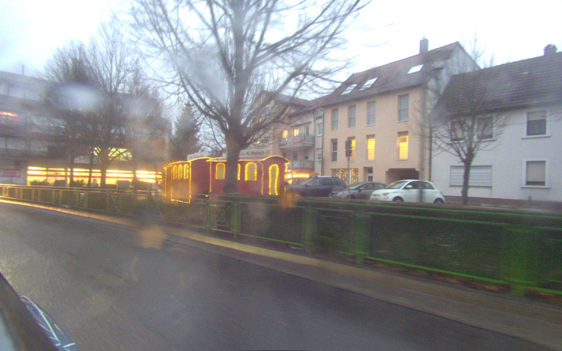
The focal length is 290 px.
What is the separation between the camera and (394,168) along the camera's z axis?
23.7 m

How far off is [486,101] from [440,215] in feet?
38.0

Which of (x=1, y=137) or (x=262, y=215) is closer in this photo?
(x=262, y=215)

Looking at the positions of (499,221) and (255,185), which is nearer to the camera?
(499,221)

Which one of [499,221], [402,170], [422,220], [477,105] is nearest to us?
[499,221]

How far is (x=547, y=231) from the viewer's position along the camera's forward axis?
3.37m

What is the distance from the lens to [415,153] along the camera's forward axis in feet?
73.4

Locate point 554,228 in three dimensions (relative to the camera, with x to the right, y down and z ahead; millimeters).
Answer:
(3161, 599, 3317)

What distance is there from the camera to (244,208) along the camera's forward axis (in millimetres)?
6592

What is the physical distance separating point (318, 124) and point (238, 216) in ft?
89.9

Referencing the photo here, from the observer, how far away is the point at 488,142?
19.1 meters

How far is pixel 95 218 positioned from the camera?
10582 millimetres

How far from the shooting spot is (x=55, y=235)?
743 cm

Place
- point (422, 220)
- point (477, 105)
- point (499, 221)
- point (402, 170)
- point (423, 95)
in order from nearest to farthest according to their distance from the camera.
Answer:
1. point (499, 221)
2. point (422, 220)
3. point (423, 95)
4. point (477, 105)
5. point (402, 170)

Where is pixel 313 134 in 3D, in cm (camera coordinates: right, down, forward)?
(416, -447, 3321)

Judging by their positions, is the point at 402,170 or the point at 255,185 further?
the point at 402,170

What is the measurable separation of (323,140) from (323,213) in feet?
81.3

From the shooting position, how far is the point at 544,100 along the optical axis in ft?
55.3

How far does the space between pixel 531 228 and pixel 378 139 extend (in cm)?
2232

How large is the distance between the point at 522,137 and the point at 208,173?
18747mm

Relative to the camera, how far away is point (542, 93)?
17.3 metres

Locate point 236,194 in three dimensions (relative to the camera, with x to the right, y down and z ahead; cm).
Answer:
(-92, 45, 676)

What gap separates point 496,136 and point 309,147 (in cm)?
1814
